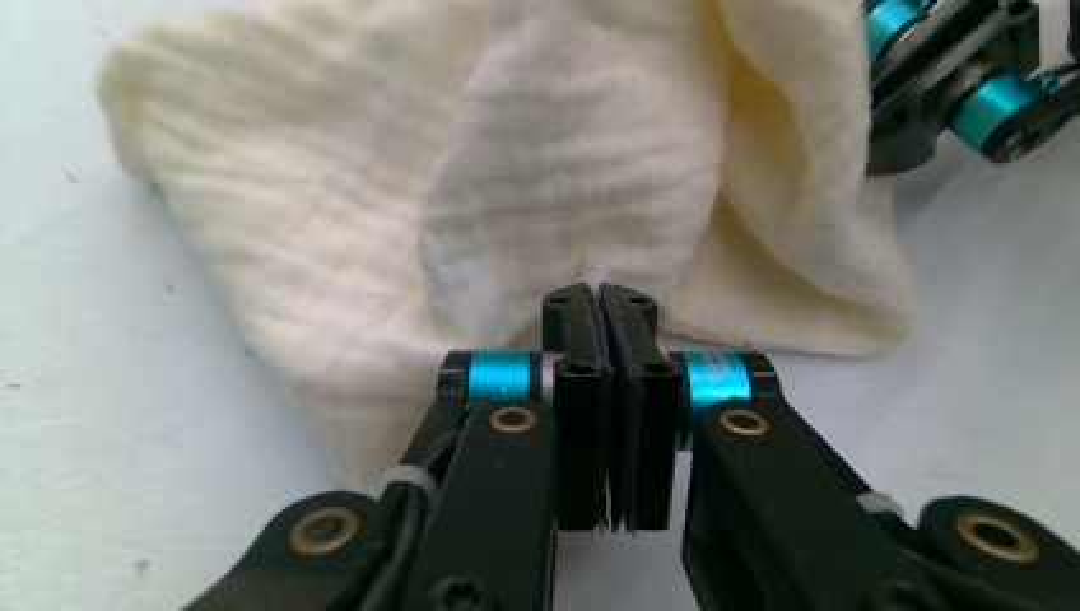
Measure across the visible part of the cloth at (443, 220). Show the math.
Real size: about 13.5 cm
Edge pixels: (210, 268), (867, 134)
Apparent size = sqrt((867 - 210)^2 + (268 - 134)^2) = 671 px
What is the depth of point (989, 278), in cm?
13.7
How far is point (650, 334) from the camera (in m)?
0.09
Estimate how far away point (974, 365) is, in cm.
12.6
